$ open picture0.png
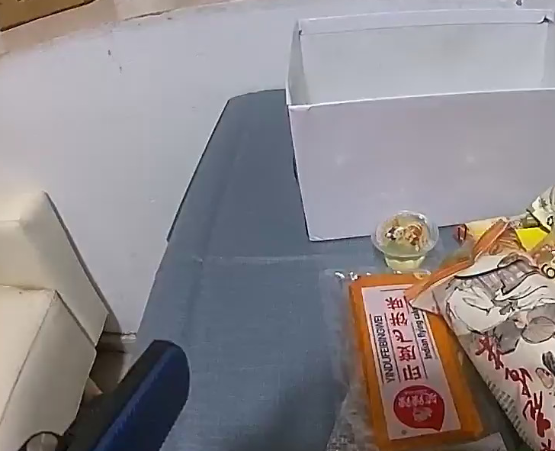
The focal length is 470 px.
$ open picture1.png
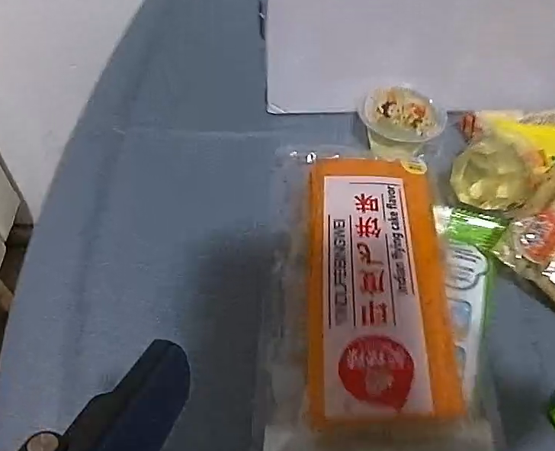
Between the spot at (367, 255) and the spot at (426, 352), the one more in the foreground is the spot at (426, 352).
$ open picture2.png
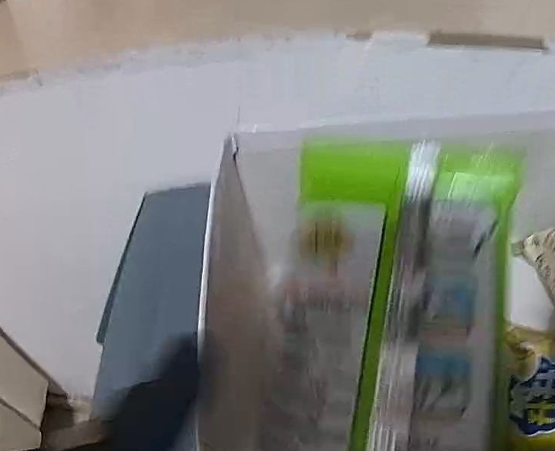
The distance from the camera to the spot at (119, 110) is 34.5 centimetres.
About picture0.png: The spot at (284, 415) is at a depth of 26.6 centimetres.
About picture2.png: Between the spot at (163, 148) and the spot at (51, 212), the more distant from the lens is the spot at (51, 212).
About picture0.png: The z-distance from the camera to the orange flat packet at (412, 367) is 23.8 centimetres.
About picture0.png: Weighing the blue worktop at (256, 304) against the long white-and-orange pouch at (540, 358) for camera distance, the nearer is the long white-and-orange pouch.
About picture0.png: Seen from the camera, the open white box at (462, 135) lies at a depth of 30.1 centimetres.
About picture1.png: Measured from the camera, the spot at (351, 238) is 18.8 centimetres away.
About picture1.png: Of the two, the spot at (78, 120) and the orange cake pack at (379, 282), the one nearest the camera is the orange cake pack at (379, 282).
